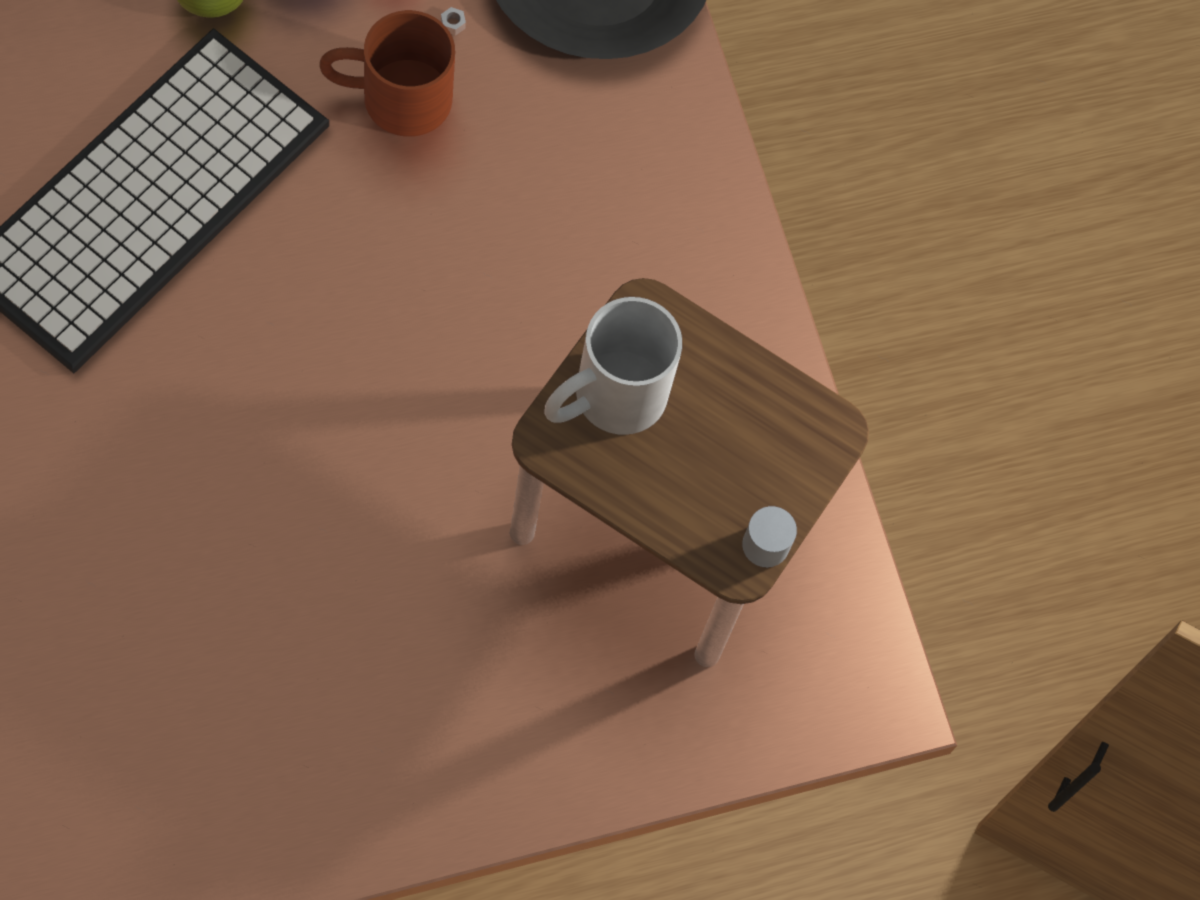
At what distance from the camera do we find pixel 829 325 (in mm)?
3039

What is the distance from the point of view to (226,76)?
2.057 meters

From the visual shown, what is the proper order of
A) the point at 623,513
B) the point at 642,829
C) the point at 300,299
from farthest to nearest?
1. the point at 300,299
2. the point at 642,829
3. the point at 623,513

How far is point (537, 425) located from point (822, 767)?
358 mm

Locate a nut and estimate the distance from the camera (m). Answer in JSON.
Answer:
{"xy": [454, 15], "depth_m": 2.111}

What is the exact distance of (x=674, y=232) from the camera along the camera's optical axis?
2.059 m

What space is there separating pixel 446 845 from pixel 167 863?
0.206m

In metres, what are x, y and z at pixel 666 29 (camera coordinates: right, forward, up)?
(0.057, 2.109, 0.357)

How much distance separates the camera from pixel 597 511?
1764mm

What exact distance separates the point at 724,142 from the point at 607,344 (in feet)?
1.212

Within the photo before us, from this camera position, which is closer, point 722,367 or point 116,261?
point 722,367

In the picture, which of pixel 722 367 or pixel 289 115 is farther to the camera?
pixel 289 115

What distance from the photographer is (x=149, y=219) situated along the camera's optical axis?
6.574ft

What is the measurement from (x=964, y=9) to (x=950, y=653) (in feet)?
2.870

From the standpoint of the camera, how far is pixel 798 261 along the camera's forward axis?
306.8 cm

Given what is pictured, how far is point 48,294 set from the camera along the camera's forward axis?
1973 millimetres

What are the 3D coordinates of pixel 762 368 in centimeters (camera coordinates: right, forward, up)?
(11.9, 181.5, 6.0)

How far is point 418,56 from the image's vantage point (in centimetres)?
208.6
